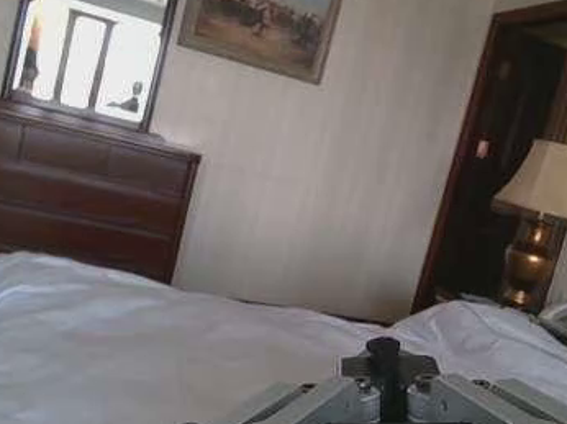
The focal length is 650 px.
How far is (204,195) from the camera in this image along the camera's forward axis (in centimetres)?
360.1

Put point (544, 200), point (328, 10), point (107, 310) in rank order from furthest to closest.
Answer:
1. point (328, 10)
2. point (544, 200)
3. point (107, 310)

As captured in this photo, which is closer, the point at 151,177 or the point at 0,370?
the point at 0,370

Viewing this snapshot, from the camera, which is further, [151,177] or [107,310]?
[151,177]

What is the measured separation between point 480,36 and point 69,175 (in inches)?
98.17

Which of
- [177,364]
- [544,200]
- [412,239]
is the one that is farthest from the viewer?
[412,239]

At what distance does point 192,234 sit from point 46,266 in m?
2.086

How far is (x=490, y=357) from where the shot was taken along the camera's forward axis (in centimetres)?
155.5

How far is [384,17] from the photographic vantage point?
145.04 inches

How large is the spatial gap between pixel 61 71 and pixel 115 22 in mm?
357

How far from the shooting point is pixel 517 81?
12.289ft

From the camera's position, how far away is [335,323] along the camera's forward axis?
5.724 feet

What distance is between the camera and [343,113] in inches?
146.54

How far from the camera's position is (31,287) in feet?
4.563

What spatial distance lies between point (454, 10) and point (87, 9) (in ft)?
6.712

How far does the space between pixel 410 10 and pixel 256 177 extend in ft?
4.331

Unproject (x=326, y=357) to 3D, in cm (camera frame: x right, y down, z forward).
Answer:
(9.7, 31.8, 140.6)

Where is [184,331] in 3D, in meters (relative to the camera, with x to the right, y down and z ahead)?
(-0.196, 0.241, 1.328)

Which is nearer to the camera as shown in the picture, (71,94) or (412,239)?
(71,94)

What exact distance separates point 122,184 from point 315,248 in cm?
126.4

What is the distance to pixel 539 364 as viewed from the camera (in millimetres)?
1442

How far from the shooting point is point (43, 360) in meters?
1.069

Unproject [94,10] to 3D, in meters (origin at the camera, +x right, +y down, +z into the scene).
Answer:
(-0.912, -0.982, 3.260)
